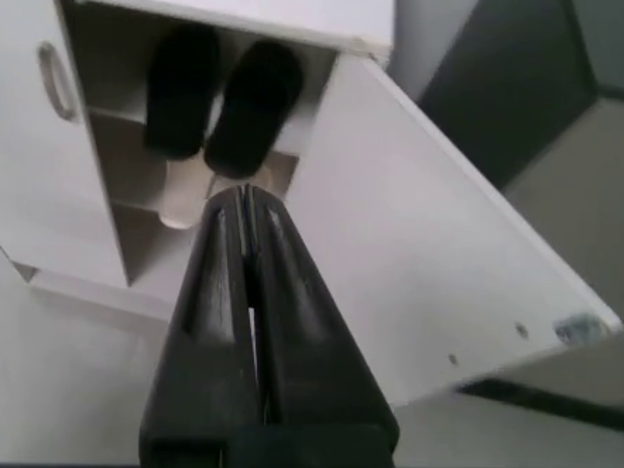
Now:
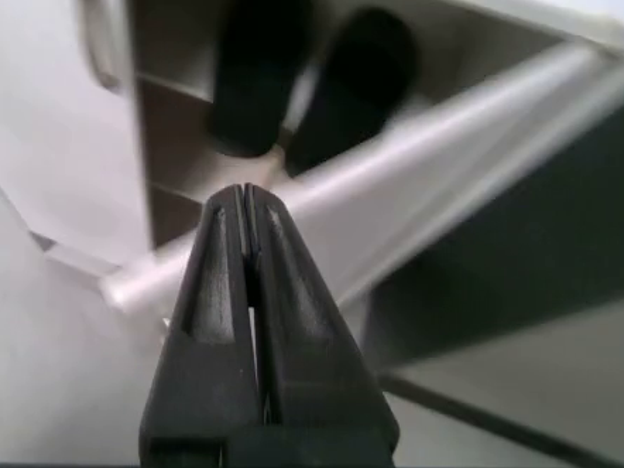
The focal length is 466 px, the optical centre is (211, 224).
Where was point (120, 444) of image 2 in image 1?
[115, 446]
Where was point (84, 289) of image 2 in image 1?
[67, 310]
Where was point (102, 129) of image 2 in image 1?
[65, 154]
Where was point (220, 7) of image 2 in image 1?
[149, 52]
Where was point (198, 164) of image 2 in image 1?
[151, 181]
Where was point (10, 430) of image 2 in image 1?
[12, 448]
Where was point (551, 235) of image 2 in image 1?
hidden
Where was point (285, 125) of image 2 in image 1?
[209, 135]
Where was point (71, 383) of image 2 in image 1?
[63, 398]
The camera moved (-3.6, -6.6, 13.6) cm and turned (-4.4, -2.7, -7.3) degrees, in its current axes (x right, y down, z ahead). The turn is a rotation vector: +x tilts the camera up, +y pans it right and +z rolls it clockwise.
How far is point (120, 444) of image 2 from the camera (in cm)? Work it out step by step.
Match in image 1: (115, 446)
Lens distortion: small
Corrected for the turn = (115, 446) rotated by (4.4, 2.7, 7.3) degrees = (116, 390)
Shift in y = 390 - 444 = -54 px
Pixels from centre = 390 - 224 = 166 px
Depth = (focal length · move down - pixels from centre · move ahead) / shift = (466 · (-6.6) - 166 · 13.6) / (-54) = (-3075.6 - 2257.6) / (-54) = -5333.2 / (-54) = 98.8 cm
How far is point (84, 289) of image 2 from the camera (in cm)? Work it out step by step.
Match in image 1: (67, 310)
Lens distortion: small
Corrected for the turn = (67, 310) rotated by (4.4, 2.7, 7.3) degrees = (85, 256)
Shift in y = 256 - 289 = -33 px
Pixels from centre = 256 - 224 = 32 px
Depth = (focal length · move down - pixels from centre · move ahead) / shift = (466 · (-6.6) - 32 · 13.6) / (-33) = (-3075.6 - 435.2) / (-33) = -3510.8 / (-33) = 106.4 cm
